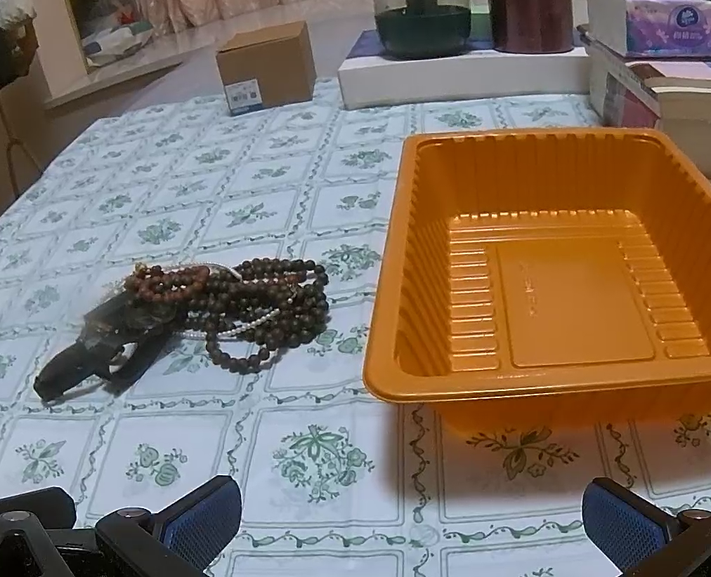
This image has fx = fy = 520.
**Question:** What's the 3D distance the point at (x=86, y=327) to the point at (x=608, y=436)?
**Answer:** 35.0 centimeters.

**Question:** The point at (x=167, y=229) vs the point at (x=86, y=327): is the first one farther from the camera?
**Answer:** Yes.

**Question:** Not the pixel distance, the real one: how far is the point at (x=514, y=267) from the point at (x=17, y=448)?
**Answer:** 36.2 centimeters.

**Question:** 10 centimeters: is the point at (x=608, y=436) farther than that from the camera?
**Answer:** Yes.

**Question:** Is the point at (x=187, y=206) or the point at (x=514, y=267) the nearer one?
**Answer:** The point at (x=514, y=267).

